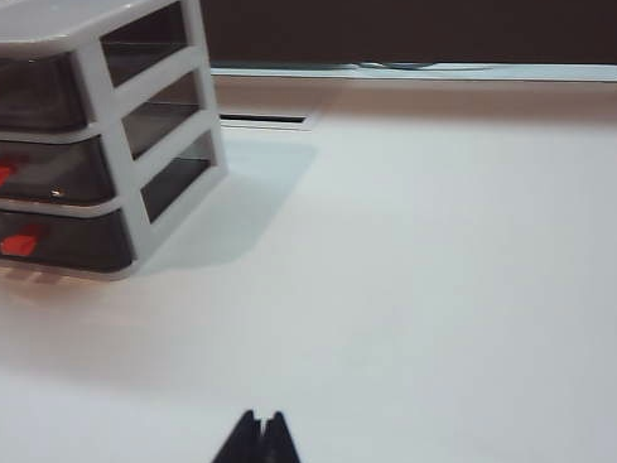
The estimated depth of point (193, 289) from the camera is 37cm.
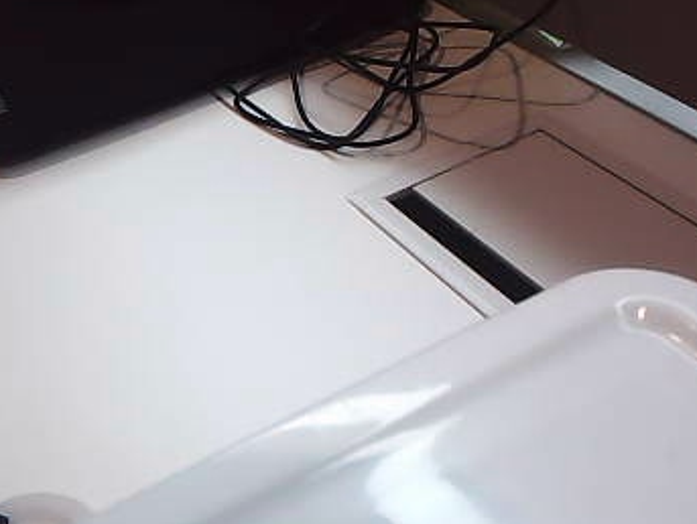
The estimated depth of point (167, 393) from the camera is 36cm.
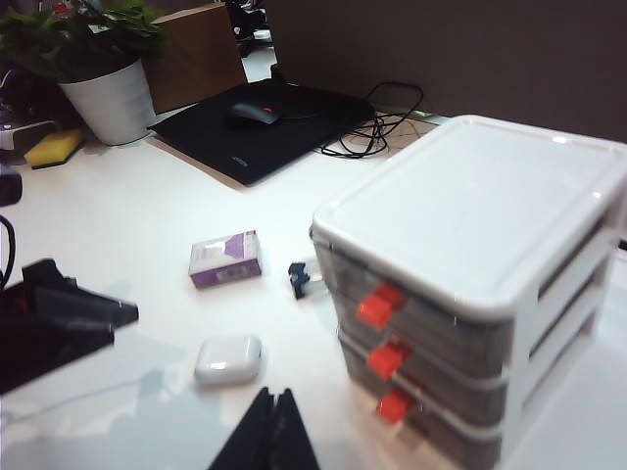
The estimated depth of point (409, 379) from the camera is 29cm.
